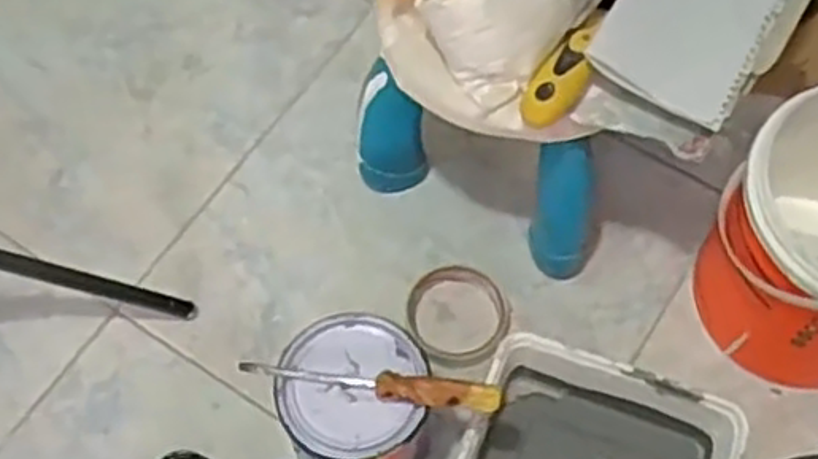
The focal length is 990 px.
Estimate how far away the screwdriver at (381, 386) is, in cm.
68.6
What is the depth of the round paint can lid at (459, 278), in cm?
84.1
